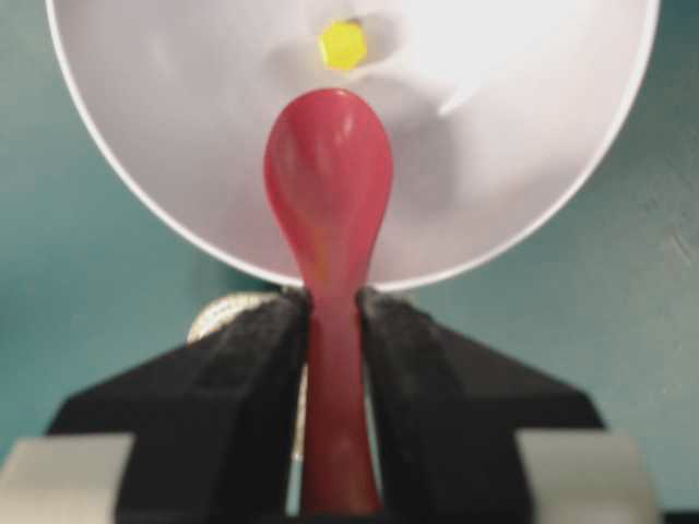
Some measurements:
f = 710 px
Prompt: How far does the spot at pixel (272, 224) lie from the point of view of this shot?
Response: 22.1 cm

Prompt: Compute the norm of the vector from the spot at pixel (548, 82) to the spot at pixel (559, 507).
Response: 15.7 cm

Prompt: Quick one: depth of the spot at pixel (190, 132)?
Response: 21.9 cm

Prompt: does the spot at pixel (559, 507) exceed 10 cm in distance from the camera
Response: nope

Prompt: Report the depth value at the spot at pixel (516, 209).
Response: 19.9 cm

